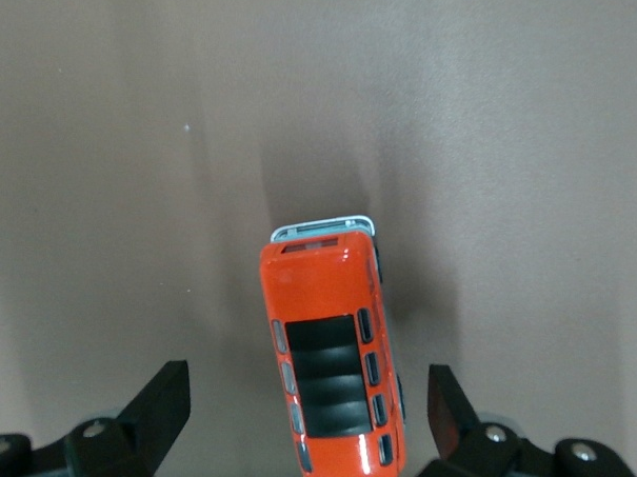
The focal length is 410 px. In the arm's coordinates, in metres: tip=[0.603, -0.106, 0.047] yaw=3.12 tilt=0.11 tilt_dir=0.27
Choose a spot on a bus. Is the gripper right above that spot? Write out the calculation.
Bus: pixel (332, 341)
Where the gripper would land: (312, 374)
Error right in the image ≈ 0.009 m
Error up in the image ≈ 0.017 m
Image right, in the arm's axes = (cos(yaw), sin(yaw)) = (cos(3.12), sin(3.12)) = (-1.000, 0.022)
Image up, in the arm's axes = (-sin(yaw), cos(yaw)) = (-0.022, -1.000)
Move = error right × image right + error up × image up = 0.009 × (-1.000, 0.022) + 0.017 × (-0.022, -1.000) = (-0.009, -0.017) m
Target = tip + move = (0.603, -0.106) + (-0.009, -0.017) = (0.594, -0.123) m
Distance to move = √((-0.009)² + (-0.017)²) = 0.019 m
Lined up (within 0.02 m)? 0.019 < 0.02, so yes
